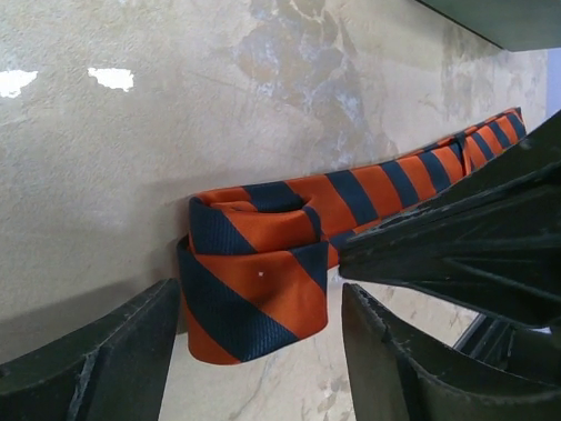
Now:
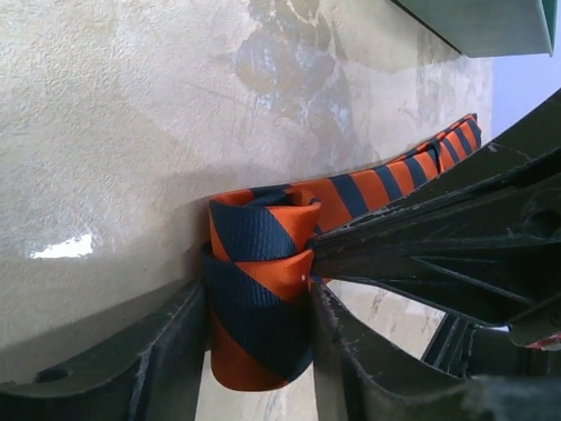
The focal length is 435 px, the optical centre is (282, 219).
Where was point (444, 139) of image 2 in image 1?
[475, 133]
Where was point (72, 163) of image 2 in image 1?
[88, 132]
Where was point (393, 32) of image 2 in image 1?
[413, 27]
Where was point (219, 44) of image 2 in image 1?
[220, 40]
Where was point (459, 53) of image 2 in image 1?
[499, 48]
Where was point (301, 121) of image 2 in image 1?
[304, 108]
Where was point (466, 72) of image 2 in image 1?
[508, 67]
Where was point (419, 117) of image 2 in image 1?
[445, 110]
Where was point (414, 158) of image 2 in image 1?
[433, 153]
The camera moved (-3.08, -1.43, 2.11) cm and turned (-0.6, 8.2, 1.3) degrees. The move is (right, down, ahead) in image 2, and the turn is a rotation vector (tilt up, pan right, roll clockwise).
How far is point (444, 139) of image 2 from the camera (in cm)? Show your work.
Match in image 1: (475, 133)
Lens distortion: small
With the camera's turn undone = (475, 133) rotated by (0.6, -8.2, -1.3) degrees = (403, 129)
Parallax in x = 403 − 444 = -41 px
Pixels from centre = 403 − 282 = 121 px
Depth = (focal length × move right − pixels from centre × move ahead) ÷ parallax = (435 × (-3.08) − 121 × 2.11) ÷ (-41) = (-1339.8 − 255.31) ÷ (-41) = -1595.11 ÷ (-41) = 38.9 cm
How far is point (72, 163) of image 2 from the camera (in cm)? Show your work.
Match in image 1: (88, 132)
Lens distortion: small
With the camera's turn undone = (88, 132) rotated by (0.6, -8.2, -1.3) degrees = (5, 126)
Parallax in x = 5 − 72 = -67 px
Pixels from centre = 5 − 282 = -277 px
Depth = (focal length × move right − pixels from centre × move ahead) ÷ parallax = (435 × (-3.08) − (-277) × 2.11) ÷ (-67) = (-1339.8 − (-584.47)) ÷ (-67) = -755.33 ÷ (-67) = 11.3 cm
